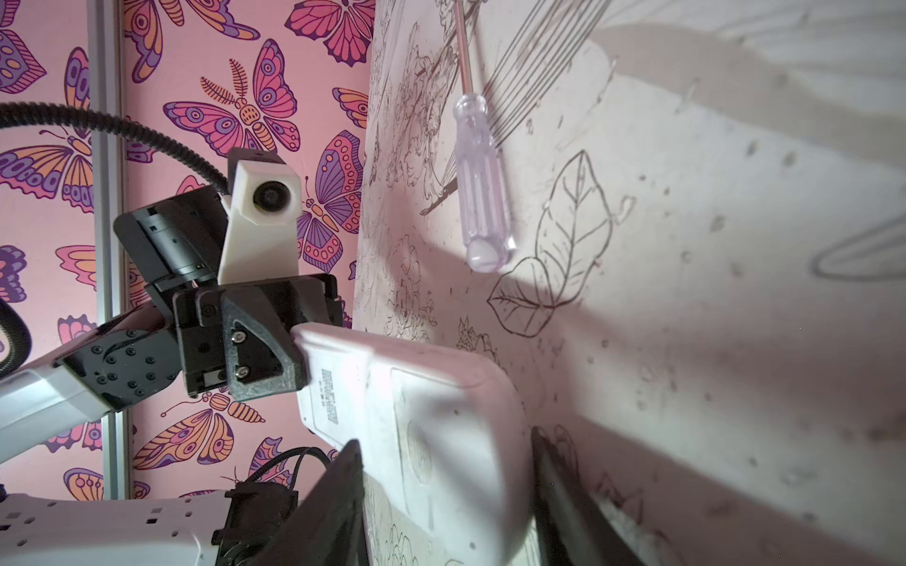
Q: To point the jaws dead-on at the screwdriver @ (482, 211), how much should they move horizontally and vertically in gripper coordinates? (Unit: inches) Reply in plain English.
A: The alignment correction needed for the screwdriver @ (482, 211) in the gripper frame is 0.6in to the right and 2.1in up.
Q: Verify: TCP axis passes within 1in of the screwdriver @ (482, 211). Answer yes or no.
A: no
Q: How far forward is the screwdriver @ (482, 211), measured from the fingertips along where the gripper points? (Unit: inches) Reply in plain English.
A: Along the tool axis, the screwdriver @ (482, 211) sits beyond the tool tip by 2.2in.
